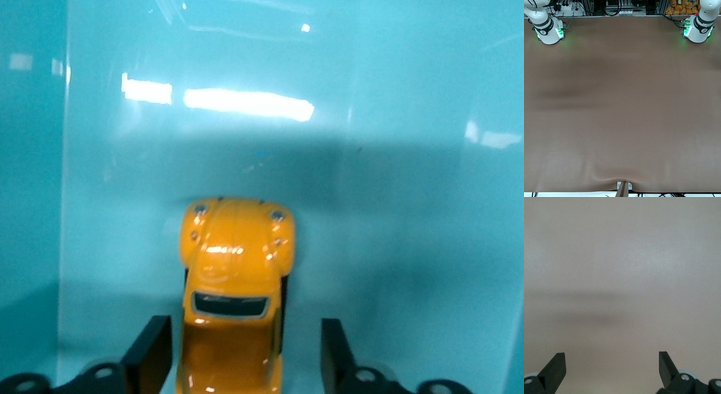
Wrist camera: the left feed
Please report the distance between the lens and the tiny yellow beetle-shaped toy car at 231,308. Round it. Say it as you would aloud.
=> Sixteen centimetres.
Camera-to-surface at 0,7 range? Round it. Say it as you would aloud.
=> Fourteen centimetres.
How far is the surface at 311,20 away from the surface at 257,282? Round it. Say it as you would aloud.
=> Eleven centimetres.
